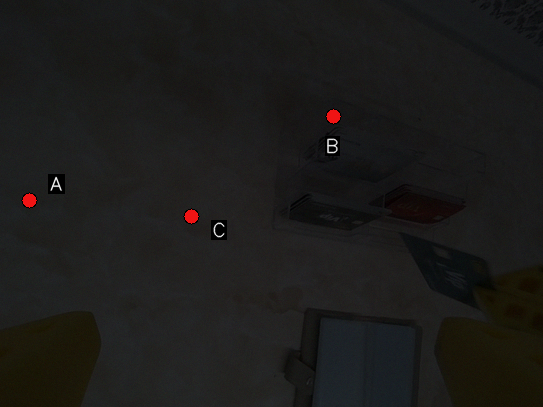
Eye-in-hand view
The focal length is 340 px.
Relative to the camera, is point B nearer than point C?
no
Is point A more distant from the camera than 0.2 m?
yes
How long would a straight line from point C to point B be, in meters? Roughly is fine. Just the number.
0.21
